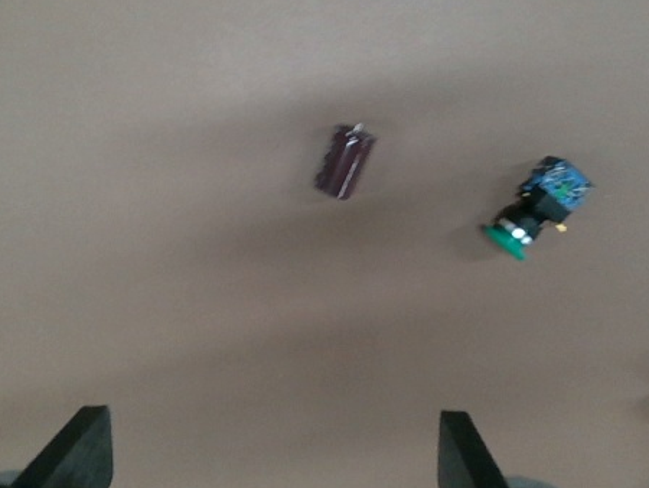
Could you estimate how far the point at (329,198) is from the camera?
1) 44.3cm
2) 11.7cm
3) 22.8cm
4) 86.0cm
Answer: 1
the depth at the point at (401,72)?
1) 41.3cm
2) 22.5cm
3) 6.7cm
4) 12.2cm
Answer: 1
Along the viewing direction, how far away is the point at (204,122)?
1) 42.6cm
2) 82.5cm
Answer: 1
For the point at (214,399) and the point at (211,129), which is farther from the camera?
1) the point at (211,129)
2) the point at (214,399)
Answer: 2
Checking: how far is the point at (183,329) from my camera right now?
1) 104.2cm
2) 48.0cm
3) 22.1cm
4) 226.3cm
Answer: 2
